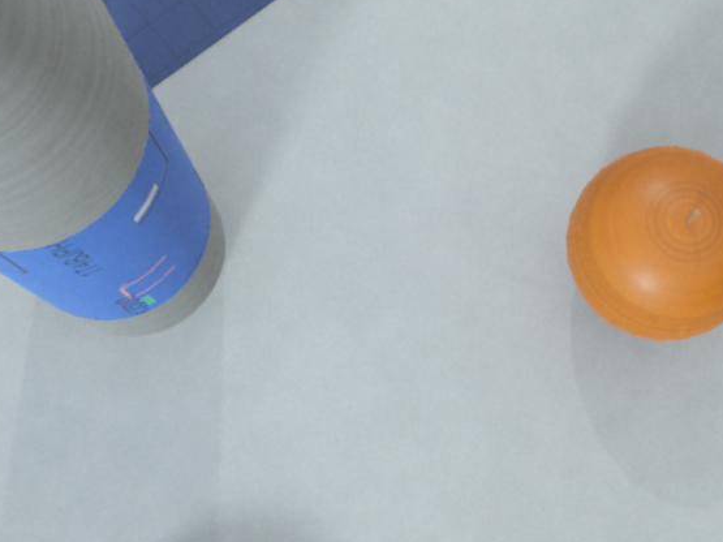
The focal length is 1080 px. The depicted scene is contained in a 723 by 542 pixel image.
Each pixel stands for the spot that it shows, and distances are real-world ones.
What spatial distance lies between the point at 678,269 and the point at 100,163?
0.684ft

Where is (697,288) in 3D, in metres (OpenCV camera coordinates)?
(0.121, 0.006, 0.384)

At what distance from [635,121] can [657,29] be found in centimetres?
4.5

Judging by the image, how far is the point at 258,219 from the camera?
459 millimetres

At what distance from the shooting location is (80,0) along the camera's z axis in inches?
10.54

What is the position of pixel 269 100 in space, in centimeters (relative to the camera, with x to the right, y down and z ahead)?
(-4.0, -7.4, 47.0)

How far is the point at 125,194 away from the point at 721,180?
216 mm

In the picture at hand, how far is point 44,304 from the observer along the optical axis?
0.45 m

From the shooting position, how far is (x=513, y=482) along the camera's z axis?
1.419 feet

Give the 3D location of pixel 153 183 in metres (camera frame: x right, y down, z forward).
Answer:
(-0.062, -0.026, 0.324)

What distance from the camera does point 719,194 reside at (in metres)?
0.39

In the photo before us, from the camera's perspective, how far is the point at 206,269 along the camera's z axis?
428 millimetres

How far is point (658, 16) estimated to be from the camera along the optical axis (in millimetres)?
475

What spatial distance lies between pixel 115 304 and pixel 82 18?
0.464 feet

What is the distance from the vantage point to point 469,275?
45.1cm

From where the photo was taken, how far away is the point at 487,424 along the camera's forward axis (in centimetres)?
43.8
